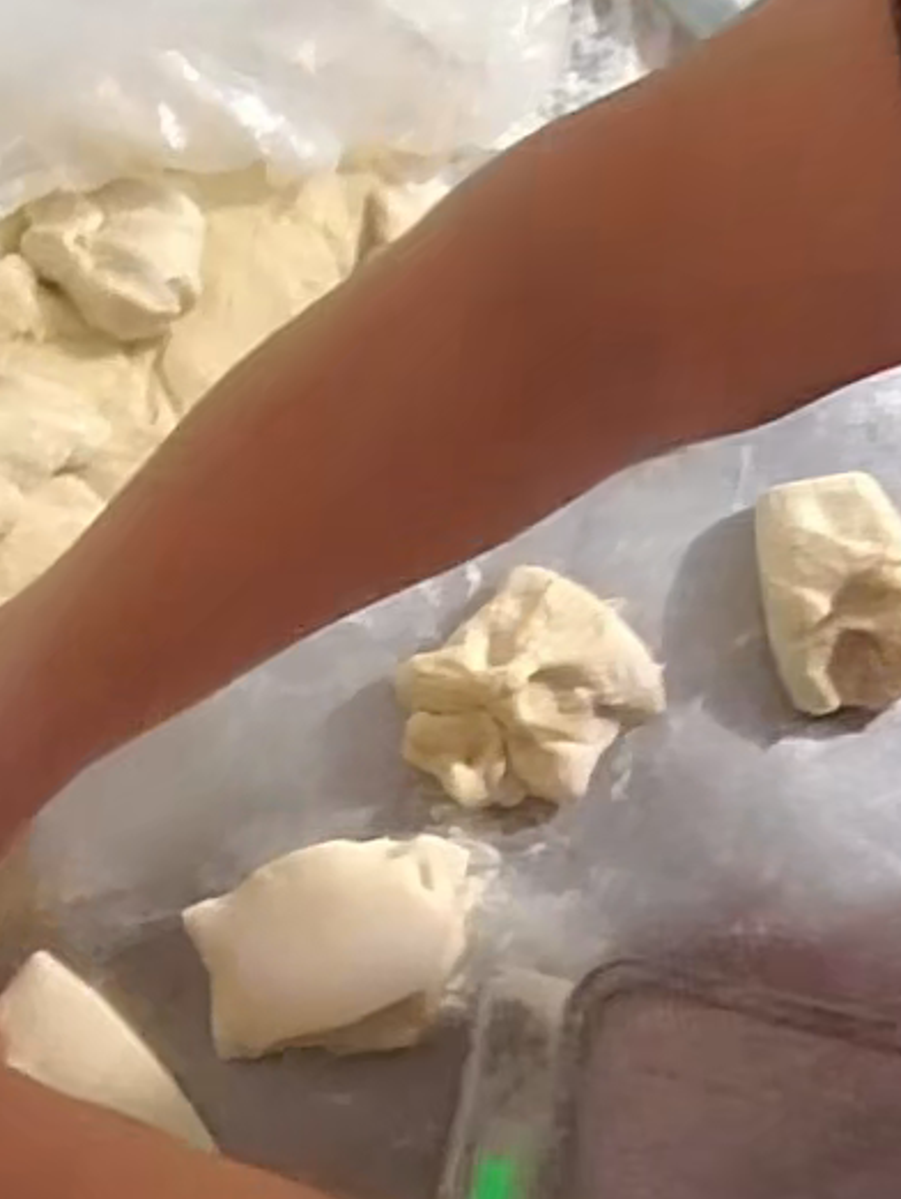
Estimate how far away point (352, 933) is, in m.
0.440
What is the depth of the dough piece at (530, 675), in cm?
49.4
